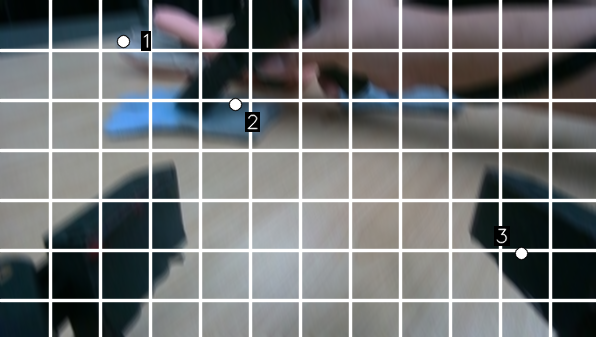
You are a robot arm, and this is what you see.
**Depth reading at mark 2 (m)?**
0.266

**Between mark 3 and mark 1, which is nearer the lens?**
mark 3

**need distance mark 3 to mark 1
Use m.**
0.370

